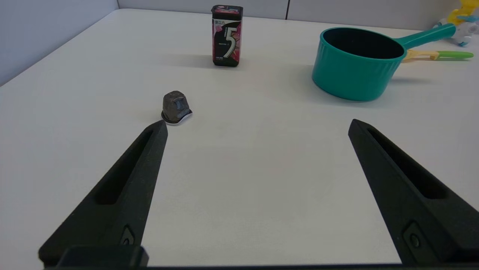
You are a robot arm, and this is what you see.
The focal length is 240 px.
- will need to grip the capsule at x=176, y=107, how wide is it
1. 2.0cm 2. 3.3cm
- 2
- what depth is the capsule at x=176, y=107 at
1. 27.0cm 2. 16.6cm 3. 71.5cm 4. 44.0cm
- 1
